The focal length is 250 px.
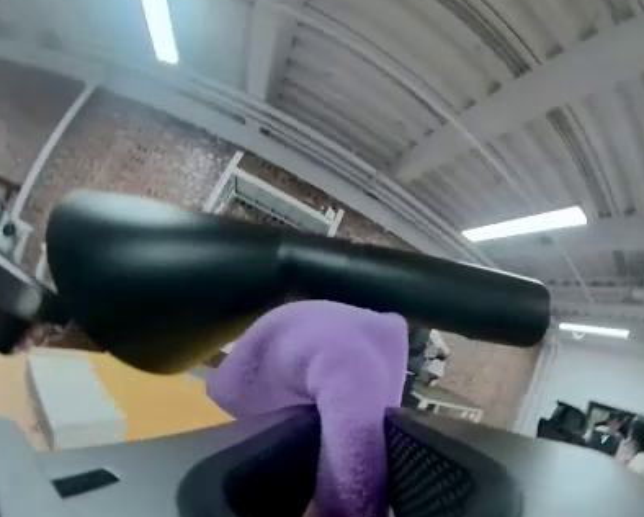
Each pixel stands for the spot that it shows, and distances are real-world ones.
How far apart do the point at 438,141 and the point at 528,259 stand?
8.071 ft

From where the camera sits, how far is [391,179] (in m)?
2.399

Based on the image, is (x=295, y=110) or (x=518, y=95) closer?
(x=518, y=95)

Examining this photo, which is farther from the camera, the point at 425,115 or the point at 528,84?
the point at 425,115

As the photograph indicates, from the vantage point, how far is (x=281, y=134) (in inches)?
88.09

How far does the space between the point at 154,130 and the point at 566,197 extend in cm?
414.7

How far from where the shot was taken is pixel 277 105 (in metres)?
2.375

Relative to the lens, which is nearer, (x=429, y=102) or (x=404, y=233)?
(x=429, y=102)

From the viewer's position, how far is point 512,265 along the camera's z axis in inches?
124.57

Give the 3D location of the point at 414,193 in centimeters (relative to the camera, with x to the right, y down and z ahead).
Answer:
(110.3, -80.2, 282.5)

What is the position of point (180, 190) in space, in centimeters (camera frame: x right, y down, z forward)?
(-139.1, -67.8, 227.1)

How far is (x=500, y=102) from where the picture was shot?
1216 millimetres

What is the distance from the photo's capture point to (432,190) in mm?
2632

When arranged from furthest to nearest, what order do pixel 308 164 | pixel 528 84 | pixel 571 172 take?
pixel 308 164 → pixel 571 172 → pixel 528 84

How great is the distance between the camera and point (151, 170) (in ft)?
7.188

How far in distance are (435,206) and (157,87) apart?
10.893ft

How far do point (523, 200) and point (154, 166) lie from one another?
3750mm

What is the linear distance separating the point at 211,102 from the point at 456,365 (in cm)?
425.0

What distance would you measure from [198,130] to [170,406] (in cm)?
265.4

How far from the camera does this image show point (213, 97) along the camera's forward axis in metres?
1.984

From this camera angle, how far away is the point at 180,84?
1892 millimetres

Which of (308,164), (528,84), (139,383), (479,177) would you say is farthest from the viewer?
(308,164)

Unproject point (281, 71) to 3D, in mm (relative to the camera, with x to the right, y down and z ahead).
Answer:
(-389, -1670, 1949)
